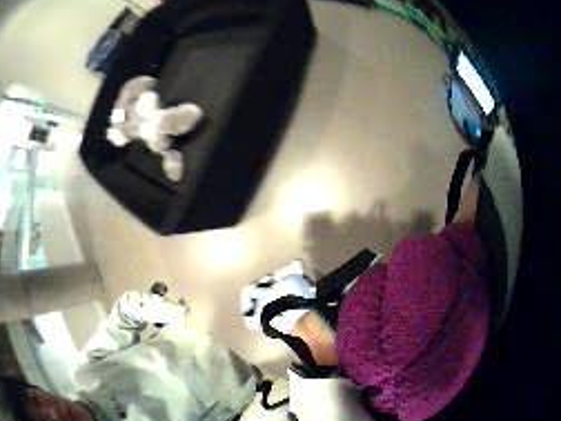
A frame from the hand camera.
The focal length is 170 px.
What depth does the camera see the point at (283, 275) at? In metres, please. Somewhere near 0.21 m.
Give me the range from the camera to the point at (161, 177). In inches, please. Depth: 11 in.
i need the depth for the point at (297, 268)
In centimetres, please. 21 cm, roughly.
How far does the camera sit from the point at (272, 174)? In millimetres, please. Its depth is about 225 mm.
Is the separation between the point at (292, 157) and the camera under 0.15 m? No.
